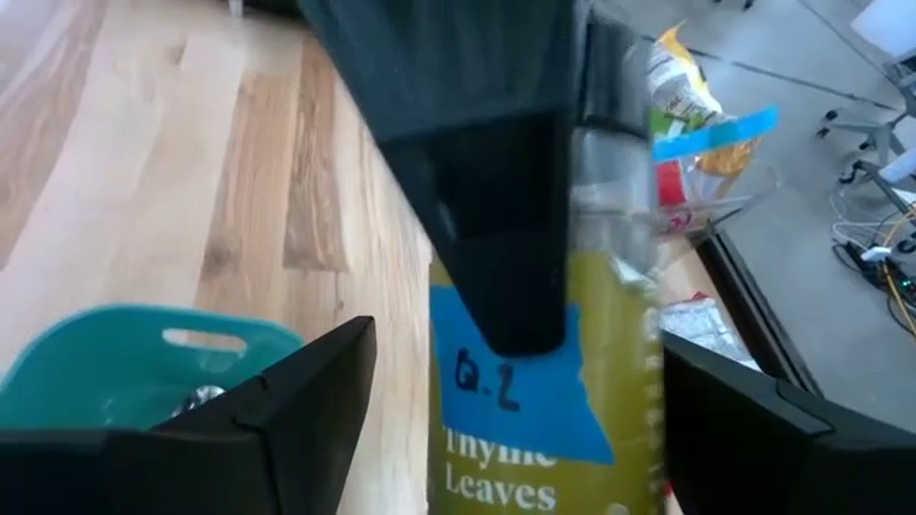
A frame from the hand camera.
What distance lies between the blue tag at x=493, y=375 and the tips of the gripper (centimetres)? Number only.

3.8

